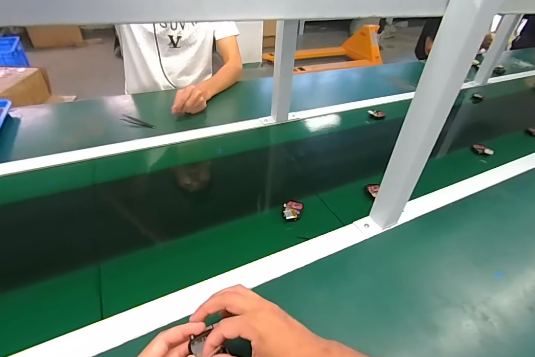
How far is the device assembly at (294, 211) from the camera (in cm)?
57.4
